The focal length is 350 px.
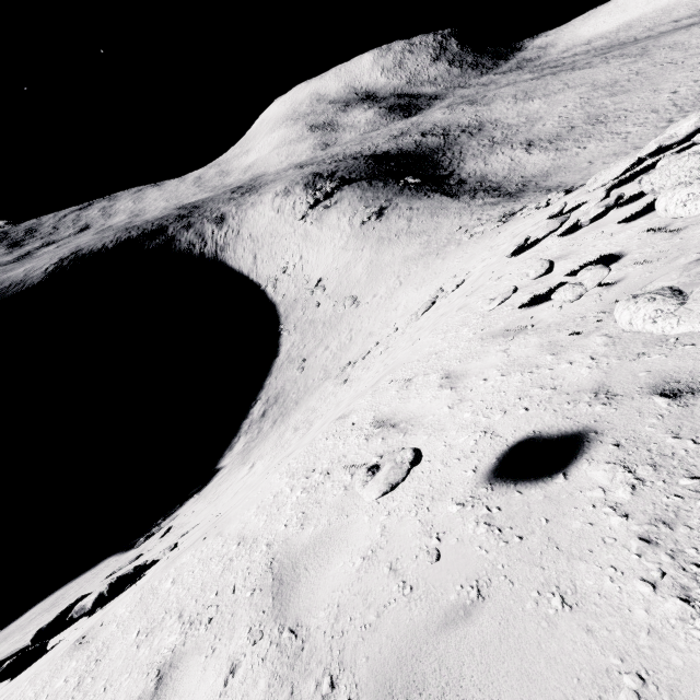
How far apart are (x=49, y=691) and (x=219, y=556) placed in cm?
170

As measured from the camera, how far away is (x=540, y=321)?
4.67 m

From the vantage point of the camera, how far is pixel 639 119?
49.7 meters

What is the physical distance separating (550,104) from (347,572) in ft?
314

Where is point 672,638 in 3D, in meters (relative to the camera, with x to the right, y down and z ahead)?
(1.16, 1.04, 1.26)

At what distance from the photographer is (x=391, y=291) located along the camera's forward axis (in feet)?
123

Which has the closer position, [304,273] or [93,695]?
[93,695]

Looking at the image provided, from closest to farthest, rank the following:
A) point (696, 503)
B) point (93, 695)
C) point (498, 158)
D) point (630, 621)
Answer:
1. point (630, 621)
2. point (696, 503)
3. point (93, 695)
4. point (498, 158)

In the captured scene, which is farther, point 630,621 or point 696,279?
point 696,279

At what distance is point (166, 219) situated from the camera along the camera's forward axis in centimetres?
7781

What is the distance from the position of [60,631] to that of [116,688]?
892 cm

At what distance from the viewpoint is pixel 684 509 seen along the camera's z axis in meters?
1.62

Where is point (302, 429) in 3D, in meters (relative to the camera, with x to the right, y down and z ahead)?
(-2.93, 4.89, 21.58)

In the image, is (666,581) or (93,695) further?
(93,695)

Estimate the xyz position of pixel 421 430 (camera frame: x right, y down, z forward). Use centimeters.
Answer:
(79, 89, 387)

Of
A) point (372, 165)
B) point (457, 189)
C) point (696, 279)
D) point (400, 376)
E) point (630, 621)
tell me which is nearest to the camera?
point (630, 621)

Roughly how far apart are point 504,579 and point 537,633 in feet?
1.00

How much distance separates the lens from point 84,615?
6.63 meters

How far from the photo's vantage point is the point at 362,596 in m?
2.26

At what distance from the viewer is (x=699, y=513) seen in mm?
1566

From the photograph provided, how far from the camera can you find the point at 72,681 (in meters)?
3.19

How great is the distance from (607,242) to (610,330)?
11.6 feet

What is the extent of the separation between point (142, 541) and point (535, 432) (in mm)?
23623
